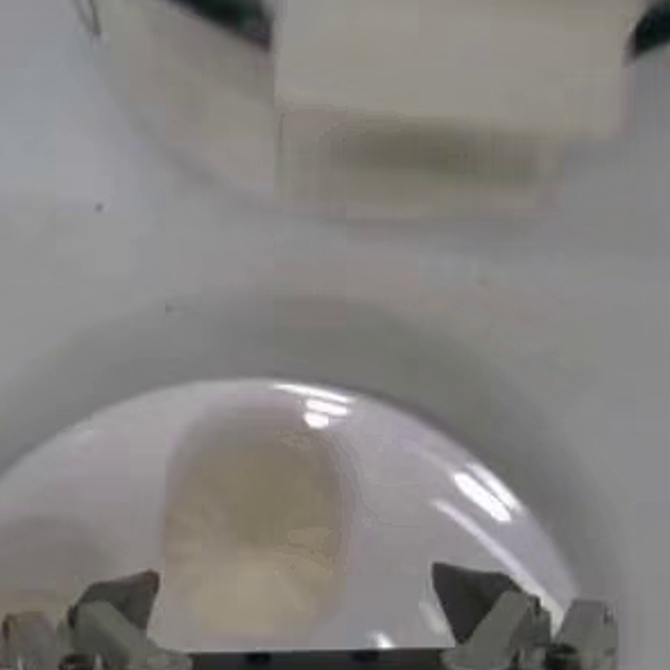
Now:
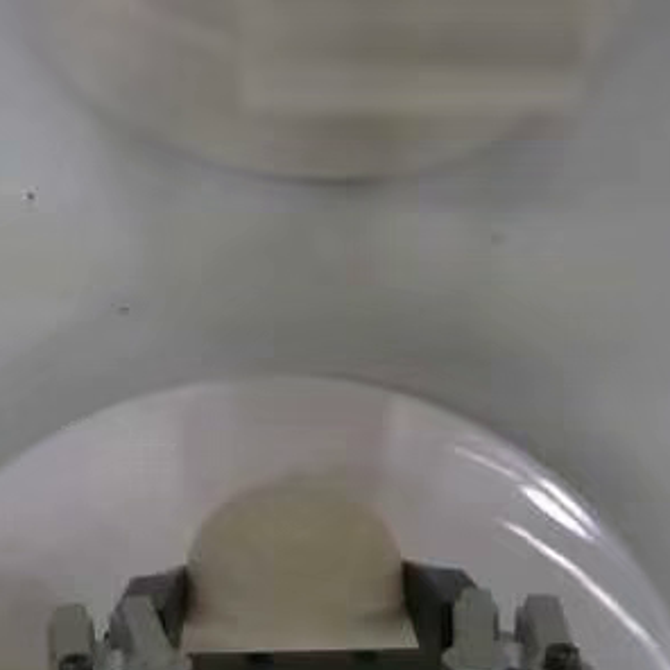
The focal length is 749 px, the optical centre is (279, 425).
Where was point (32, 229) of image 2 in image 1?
[96, 237]
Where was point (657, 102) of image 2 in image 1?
[643, 175]
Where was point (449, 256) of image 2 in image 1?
[446, 294]
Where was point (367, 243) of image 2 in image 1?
[378, 275]
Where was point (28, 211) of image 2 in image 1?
[93, 221]
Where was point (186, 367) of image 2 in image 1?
[214, 367]
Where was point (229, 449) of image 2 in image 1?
[244, 440]
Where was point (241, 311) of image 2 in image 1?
[265, 324]
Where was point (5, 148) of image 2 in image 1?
[79, 165]
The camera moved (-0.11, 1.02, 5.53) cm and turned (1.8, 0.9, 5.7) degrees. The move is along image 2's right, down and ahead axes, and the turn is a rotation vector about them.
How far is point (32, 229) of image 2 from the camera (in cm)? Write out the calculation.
Match in image 1: (96, 237)
Lens distortion: small
Without the rotation = (96, 237) rotated by (-1.8, -0.9, -5.7) degrees = (68, 281)
Shift in y = 281 - 229 = 52 px
Pixels from centre = 281 - 425 = -144 px
Depth = (focal length * move down - pixels from centre * move ahead) / shift = (749 * 1.02 - (-144) * 5.53) / 52 = (763.98 - (-796.32)) / 52 = 1560.3 / 52 = 30.0 cm
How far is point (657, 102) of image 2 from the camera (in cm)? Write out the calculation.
Match in image 1: (643, 175)
Lens distortion: small
Without the rotation = (643, 175) rotated by (-1.8, -0.9, -5.7) degrees = (600, 169)
Shift in y = 169 - 102 = 67 px
Pixels from centre = 169 - 425 = -256 px
Depth = (focal length * move down - pixels from centre * move ahead) / shift = (749 * 1.02 - (-256) * 5.53) / 67 = (763.98 - (-1415.68)) / 67 = 2179.66 / 67 = 32.5 cm
